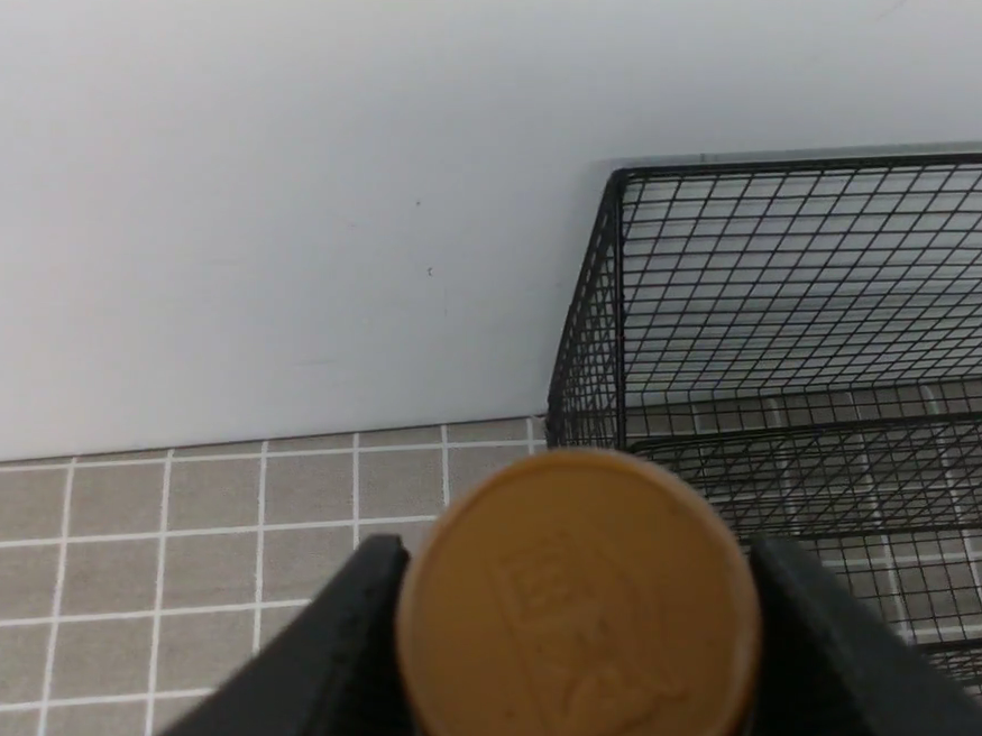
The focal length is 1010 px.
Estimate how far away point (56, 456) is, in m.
0.538
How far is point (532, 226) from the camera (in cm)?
39.5
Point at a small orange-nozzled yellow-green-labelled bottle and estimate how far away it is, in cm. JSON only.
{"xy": [579, 619], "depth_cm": 8.6}
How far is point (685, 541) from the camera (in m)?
0.090
